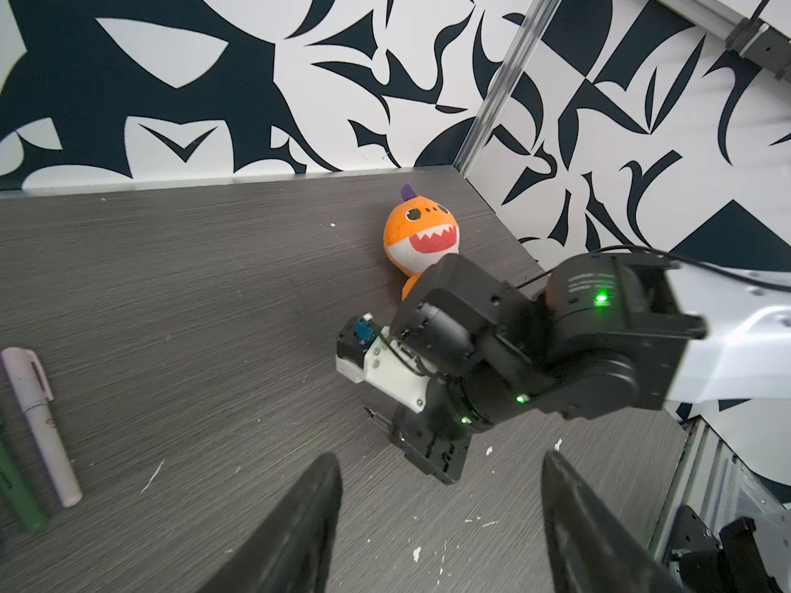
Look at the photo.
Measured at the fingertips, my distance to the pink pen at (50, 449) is 34.4 cm.
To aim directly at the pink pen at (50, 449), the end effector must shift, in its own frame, down.
